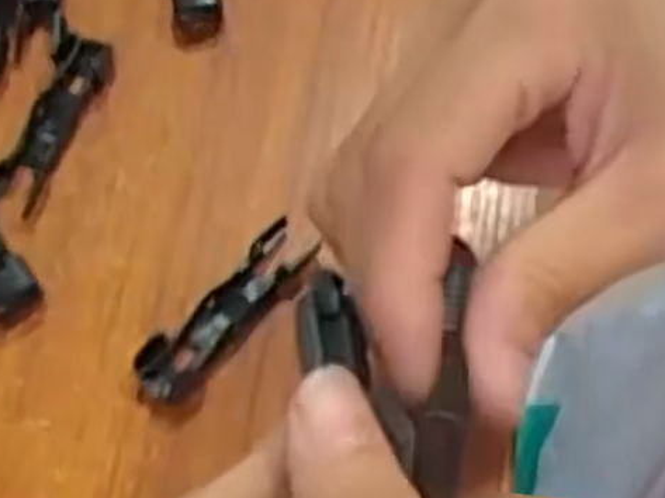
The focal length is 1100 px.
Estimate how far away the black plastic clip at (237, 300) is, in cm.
27.7
